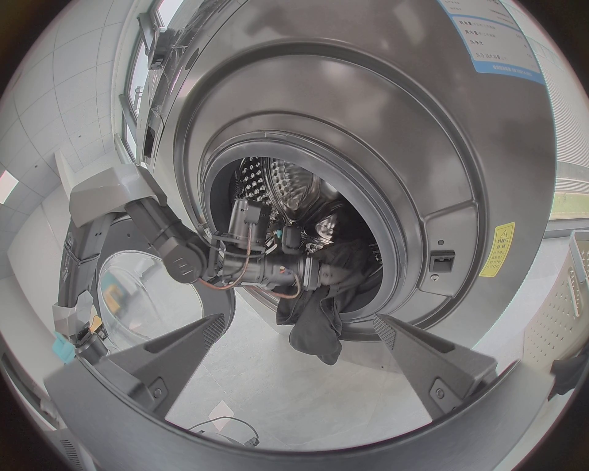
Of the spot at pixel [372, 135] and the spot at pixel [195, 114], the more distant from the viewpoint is the spot at pixel [195, 114].
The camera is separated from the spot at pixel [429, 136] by seven centimetres.
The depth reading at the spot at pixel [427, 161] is eight centimetres.
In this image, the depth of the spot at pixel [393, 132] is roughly eight centimetres.
